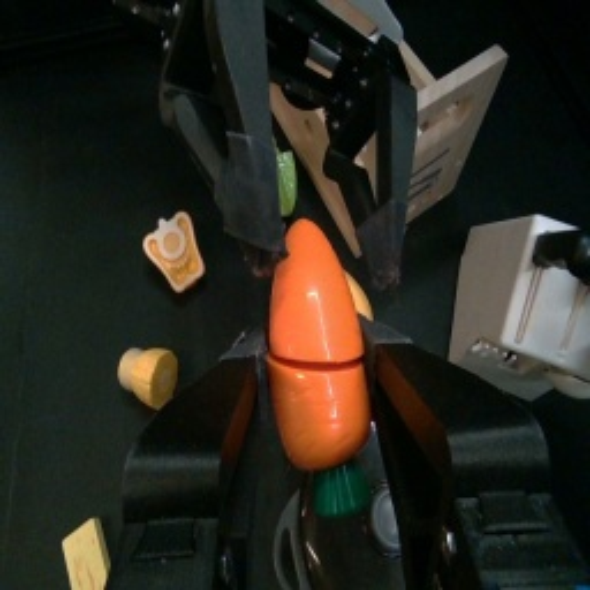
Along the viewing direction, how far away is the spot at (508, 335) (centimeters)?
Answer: 24.6 centimeters
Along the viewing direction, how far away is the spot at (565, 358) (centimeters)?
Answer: 23.5 centimeters
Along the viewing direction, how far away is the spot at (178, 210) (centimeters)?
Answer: 38.2 centimeters
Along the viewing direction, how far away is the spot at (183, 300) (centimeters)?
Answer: 34.3 centimeters
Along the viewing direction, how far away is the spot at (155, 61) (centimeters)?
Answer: 47.6 centimeters
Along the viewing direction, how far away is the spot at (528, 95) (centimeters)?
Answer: 44.9 centimeters
